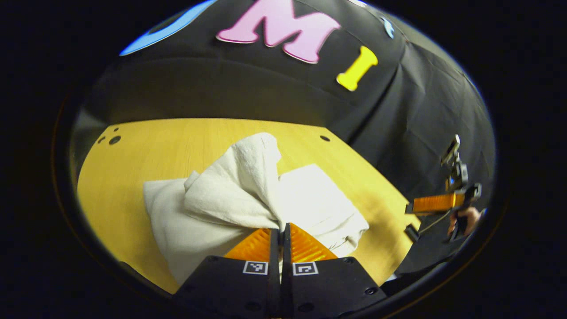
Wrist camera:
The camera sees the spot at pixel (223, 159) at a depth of 12.3 centimetres.
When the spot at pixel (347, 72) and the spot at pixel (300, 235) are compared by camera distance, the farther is the spot at pixel (347, 72).
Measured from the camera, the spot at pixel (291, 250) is 7.8 centimetres away.
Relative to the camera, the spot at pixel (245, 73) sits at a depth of 34.0 centimetres.
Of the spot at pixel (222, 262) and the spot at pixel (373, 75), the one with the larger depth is the spot at pixel (373, 75).
